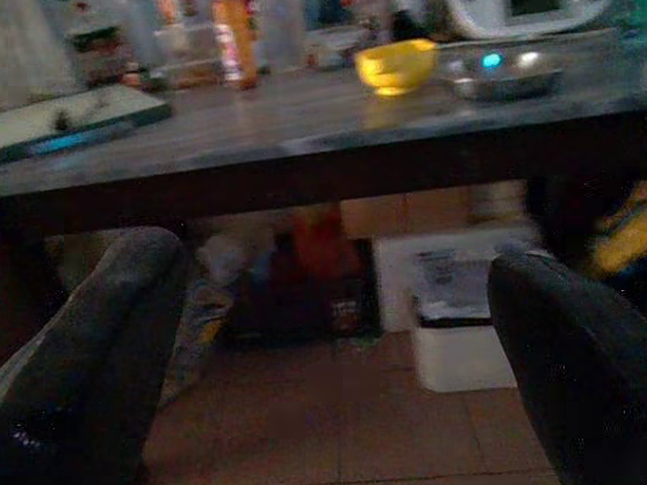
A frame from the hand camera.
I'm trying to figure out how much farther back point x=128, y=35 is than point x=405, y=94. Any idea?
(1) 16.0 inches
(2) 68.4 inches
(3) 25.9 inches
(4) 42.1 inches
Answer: 1
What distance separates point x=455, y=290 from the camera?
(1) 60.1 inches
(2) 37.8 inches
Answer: 2
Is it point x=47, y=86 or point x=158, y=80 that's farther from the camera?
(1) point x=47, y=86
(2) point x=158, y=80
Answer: 1
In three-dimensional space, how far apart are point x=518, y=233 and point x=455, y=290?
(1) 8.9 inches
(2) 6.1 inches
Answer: 1
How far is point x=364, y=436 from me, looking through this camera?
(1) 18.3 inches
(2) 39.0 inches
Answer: 2
